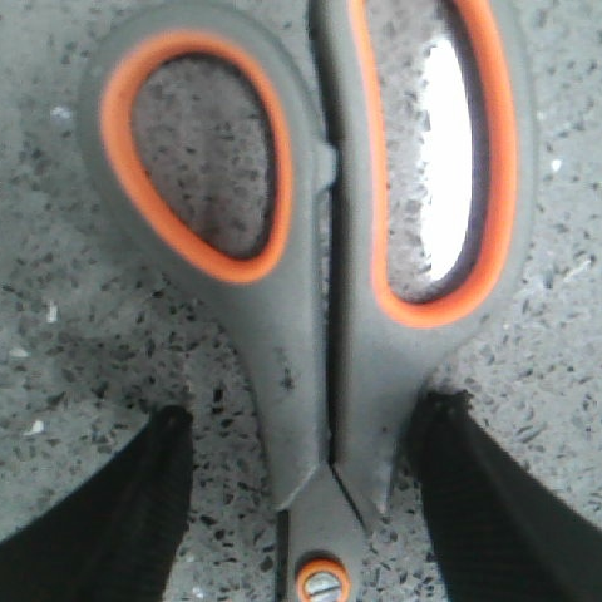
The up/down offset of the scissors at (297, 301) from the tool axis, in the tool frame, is 3 centimeters up.
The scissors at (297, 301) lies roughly 3 centimeters from the fingertips.
